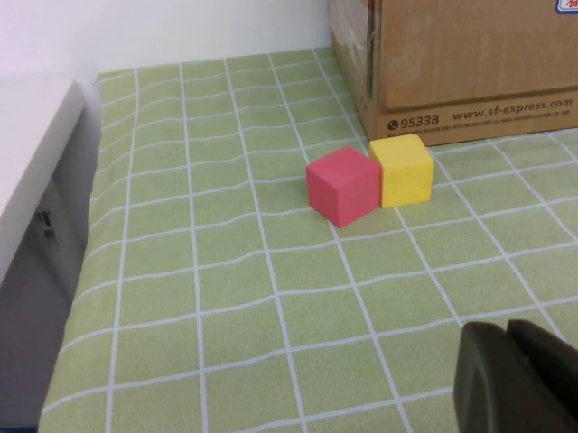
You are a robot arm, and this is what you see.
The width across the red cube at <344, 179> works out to 5.8 cm.
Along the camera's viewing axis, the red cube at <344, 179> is 36.3 cm out.
